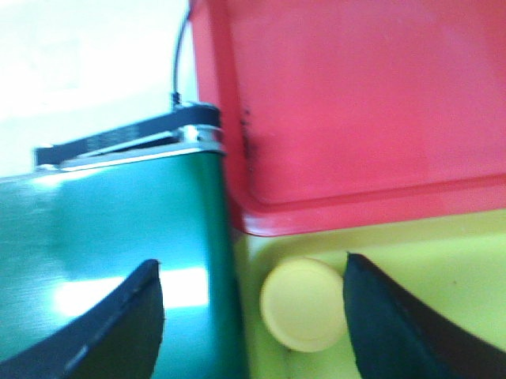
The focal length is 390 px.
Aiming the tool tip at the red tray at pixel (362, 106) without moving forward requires 0.072 m to the right and 0.025 m up.
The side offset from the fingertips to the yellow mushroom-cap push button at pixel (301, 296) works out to 0.018 m to the right.
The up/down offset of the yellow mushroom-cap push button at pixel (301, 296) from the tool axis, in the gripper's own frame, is 0.033 m down.
